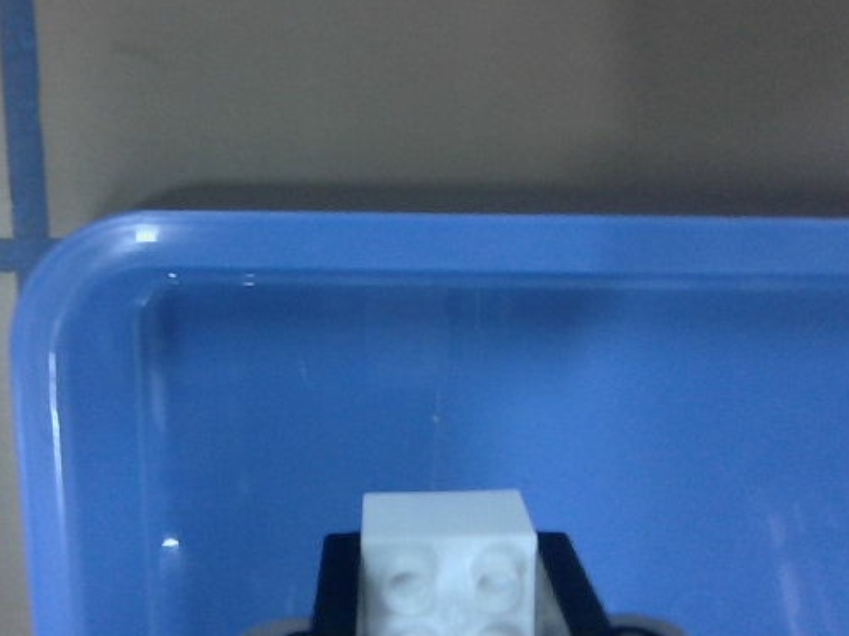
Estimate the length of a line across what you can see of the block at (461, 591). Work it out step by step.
True size ≈ 3.0 cm
Edge pixels: (363, 591), (533, 591)
Size in pixels = 533 - 363 = 170 px
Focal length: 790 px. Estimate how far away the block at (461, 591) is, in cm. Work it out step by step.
Distance from the camera = focal length * true size / size in pixels = 790 * 3.0 / 170 = 13.9 cm
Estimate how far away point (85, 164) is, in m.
0.22
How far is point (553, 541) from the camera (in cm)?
15.0
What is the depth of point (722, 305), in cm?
22.9
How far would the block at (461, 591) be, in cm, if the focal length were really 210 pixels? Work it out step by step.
Distance from the camera = focal length * true size / size in pixels = 210 * 3.0 / 170 = 3.7 cm
